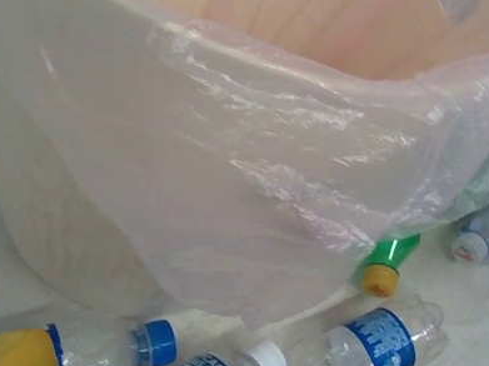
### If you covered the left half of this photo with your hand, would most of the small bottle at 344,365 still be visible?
yes

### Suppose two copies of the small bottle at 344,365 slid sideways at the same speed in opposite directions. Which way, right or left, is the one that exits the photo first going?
right

